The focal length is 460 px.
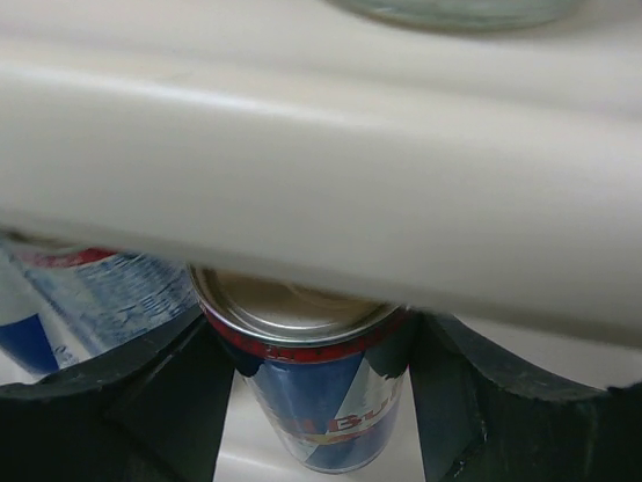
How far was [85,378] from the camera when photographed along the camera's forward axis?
77mm

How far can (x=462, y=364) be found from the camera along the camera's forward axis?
82mm

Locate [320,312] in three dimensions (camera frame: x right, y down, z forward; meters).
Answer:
(0.000, 0.014, 0.089)

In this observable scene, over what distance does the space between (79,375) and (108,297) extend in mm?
71

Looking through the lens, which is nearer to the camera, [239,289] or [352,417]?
[239,289]

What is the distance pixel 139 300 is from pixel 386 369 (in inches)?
3.47

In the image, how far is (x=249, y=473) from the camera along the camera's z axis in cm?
21.4

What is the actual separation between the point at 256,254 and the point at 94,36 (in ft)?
0.124

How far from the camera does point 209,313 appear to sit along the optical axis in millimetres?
92

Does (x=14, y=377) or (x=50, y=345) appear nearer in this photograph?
(x=50, y=345)

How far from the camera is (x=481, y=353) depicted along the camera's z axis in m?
0.087

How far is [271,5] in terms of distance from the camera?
0.227 ft

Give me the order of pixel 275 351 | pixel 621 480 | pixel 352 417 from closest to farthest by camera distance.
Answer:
pixel 621 480 → pixel 275 351 → pixel 352 417

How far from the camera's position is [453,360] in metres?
0.085

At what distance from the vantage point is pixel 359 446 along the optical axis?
144 millimetres

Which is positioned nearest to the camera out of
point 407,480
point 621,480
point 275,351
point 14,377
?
point 621,480

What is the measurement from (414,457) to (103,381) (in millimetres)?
181

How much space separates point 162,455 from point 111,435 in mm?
21

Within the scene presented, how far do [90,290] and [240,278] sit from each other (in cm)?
7.1

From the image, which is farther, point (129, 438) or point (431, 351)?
point (431, 351)

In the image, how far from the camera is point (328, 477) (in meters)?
0.211

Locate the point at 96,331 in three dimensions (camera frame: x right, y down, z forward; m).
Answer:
(-0.074, 0.030, 0.153)

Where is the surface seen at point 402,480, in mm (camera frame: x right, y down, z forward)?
(38, 111, 209)
